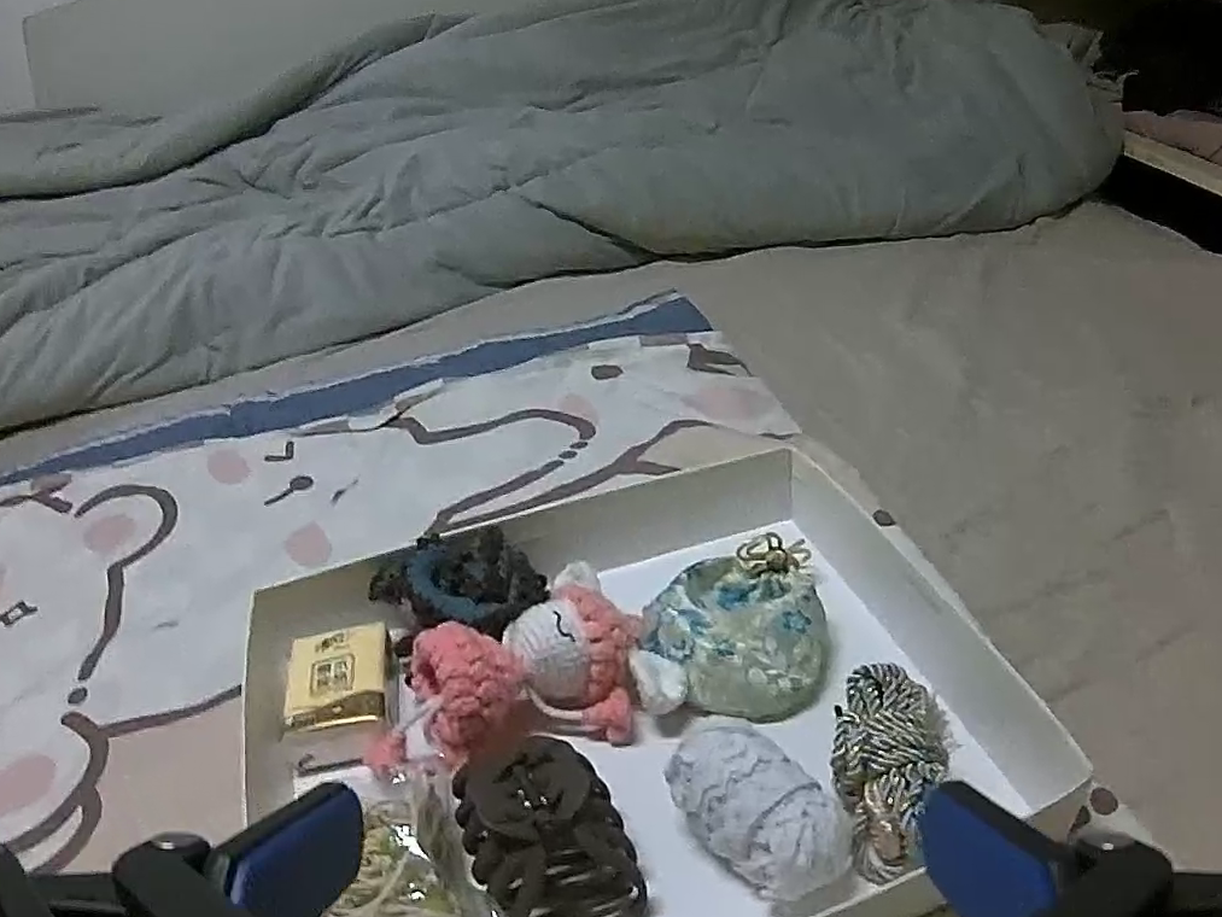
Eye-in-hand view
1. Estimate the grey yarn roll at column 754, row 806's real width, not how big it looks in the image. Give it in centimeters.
4.7 cm
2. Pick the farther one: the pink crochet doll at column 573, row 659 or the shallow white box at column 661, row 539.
Probably the shallow white box.
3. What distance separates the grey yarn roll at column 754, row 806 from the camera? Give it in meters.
0.323 m or so.
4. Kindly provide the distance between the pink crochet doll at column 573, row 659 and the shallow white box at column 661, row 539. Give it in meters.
Roughly 0.133 m in a straight line.
